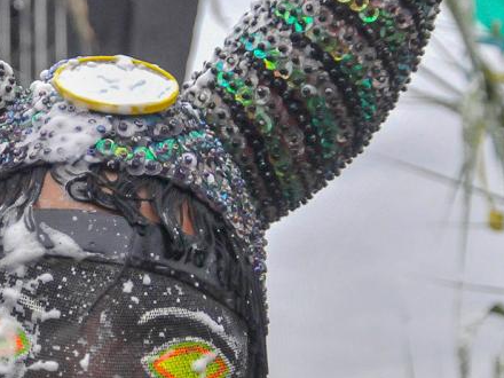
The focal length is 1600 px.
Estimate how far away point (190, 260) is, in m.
0.927
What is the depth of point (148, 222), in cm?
92.6
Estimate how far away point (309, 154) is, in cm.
101.0
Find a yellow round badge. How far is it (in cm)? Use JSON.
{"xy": [116, 85], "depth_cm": 96.9}
